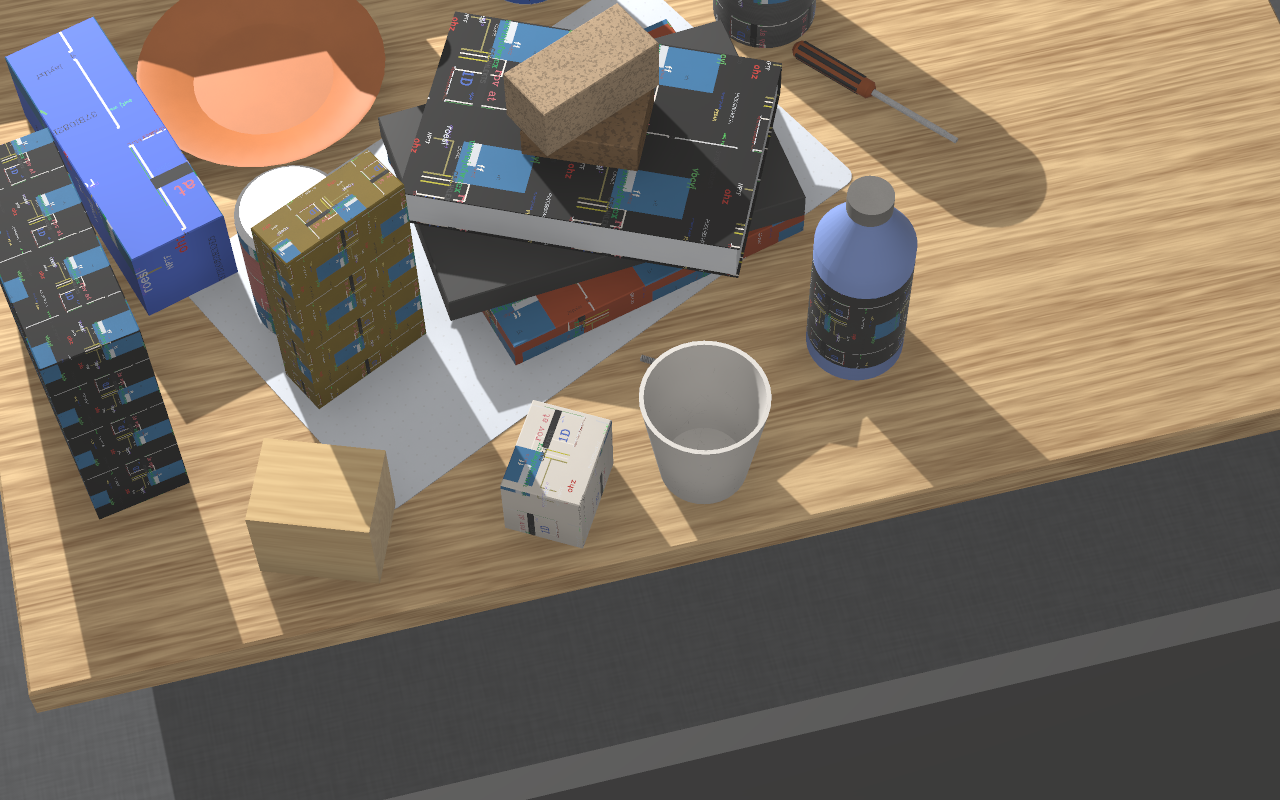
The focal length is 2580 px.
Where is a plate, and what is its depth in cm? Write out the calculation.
Location: (261, 76)
Edges: (137, 83), (381, 83)
Size in the image = 381 - 137 = 244 px
Physical size ~ 17.5 cm
Distance from the camera = focal length * physical size / size in the image = 2580 * 17.5 / 244 = 185.0 cm
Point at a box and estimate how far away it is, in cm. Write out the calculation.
Location: (81, 332)
Edges: (24, 343), (126, 300)
Size in the image = sqrt((126 - 24)**2 + (343 - 300)**2) = 111 px
Physical size ~ 6.5 cm
Distance from the camera = focal length * physical size / size in the image = 2580 * 6.5 / 111 = 151.1 cm
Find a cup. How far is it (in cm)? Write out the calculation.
Location: (704, 416)
Edges: (688, 343), (734, 492)
Size in the image = sqrt((734 - 688)**2 + (492 - 343)**2) = 156 px
Physical size ~ 10.2 cm
Distance from the camera = focal length * physical size / size in the image = 2580 * 10.2 / 156 = 168.7 cm
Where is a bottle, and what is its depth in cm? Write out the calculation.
Location: (861, 283)
Edges: (811, 273), (911, 282)
Size in the image = sqrt((911 - 811)**2 + (282 - 273)**2) = 100 px
Physical size ~ 6.5 cm
Distance from the camera = focal length * physical size / size in the image = 2580 * 6.5 / 100 = 167.7 cm
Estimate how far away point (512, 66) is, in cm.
176.7
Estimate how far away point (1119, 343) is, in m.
1.744
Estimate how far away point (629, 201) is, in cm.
170.8
